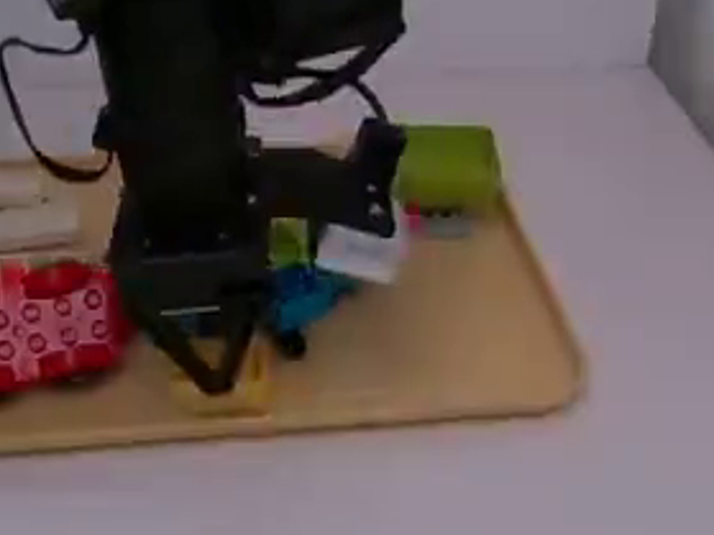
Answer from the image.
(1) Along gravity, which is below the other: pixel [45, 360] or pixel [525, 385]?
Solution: pixel [525, 385]
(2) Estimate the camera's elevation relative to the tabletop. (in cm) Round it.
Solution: 38
